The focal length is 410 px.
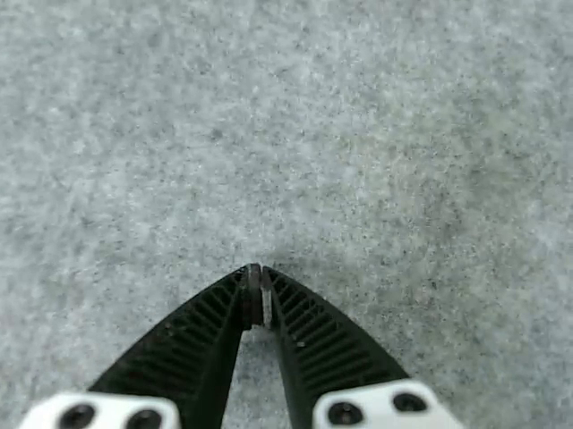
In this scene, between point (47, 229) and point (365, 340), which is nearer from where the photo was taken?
point (365, 340)

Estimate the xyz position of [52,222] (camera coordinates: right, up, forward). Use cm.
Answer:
(-7.4, -0.4, 13.6)

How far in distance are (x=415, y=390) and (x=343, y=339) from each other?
21 millimetres

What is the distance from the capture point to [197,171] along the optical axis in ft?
0.450

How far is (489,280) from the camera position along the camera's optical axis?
0.139 metres

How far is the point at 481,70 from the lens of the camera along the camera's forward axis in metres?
0.147

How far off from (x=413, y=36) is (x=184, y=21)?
81 millimetres

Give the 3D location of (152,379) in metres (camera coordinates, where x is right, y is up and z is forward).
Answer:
(-0.025, -0.034, 0.082)

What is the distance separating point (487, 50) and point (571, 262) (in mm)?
80

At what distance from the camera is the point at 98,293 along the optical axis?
0.439ft

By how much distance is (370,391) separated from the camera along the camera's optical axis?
0.246ft

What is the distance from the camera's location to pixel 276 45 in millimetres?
143

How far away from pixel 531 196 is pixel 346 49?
8.3 centimetres

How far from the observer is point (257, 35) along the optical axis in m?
0.143

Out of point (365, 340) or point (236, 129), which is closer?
point (365, 340)

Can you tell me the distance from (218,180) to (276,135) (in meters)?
0.025

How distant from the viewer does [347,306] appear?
13.6 centimetres

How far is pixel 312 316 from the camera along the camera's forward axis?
103mm

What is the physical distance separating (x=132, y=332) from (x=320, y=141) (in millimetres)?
89

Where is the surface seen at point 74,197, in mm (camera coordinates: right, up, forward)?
(-67, 4, 136)
